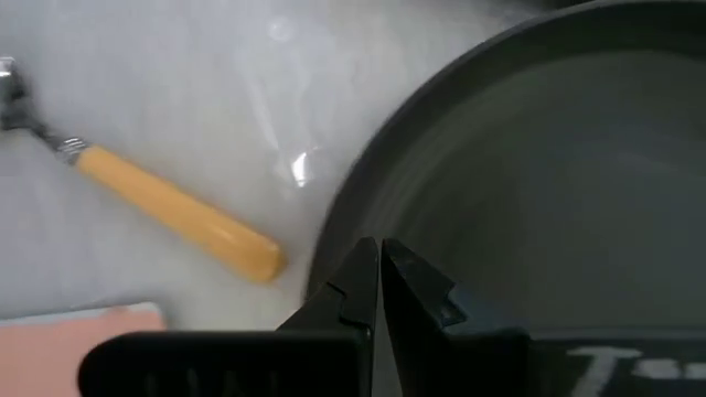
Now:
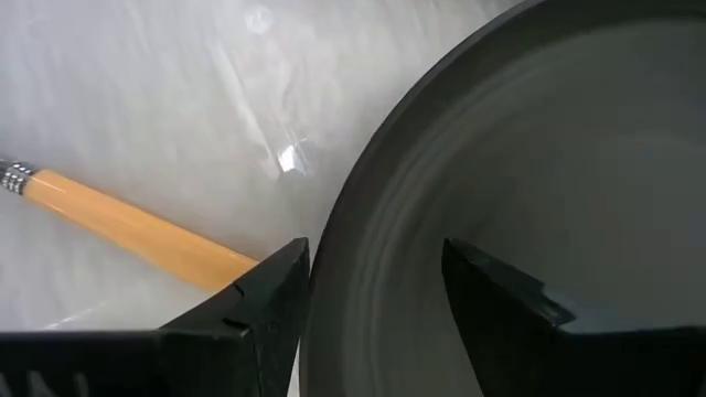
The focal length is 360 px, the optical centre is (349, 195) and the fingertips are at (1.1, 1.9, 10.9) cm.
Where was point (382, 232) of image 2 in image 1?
[377, 229]
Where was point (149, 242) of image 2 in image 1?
[179, 217]
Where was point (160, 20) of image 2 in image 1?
[196, 26]
